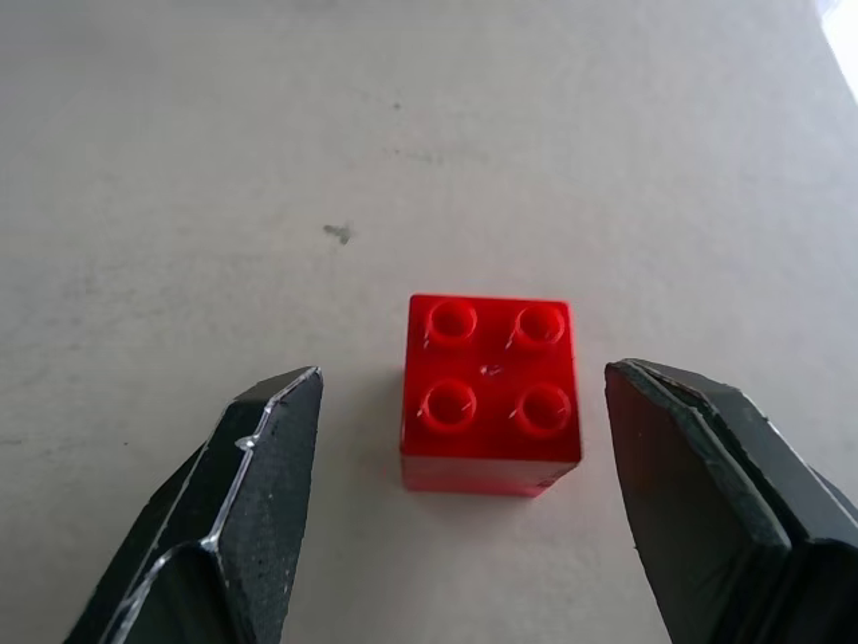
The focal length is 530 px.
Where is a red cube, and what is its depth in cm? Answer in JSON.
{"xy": [491, 391], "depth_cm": 9.4}
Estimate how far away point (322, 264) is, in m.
0.138
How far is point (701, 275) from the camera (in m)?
0.141
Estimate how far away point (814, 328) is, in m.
0.135
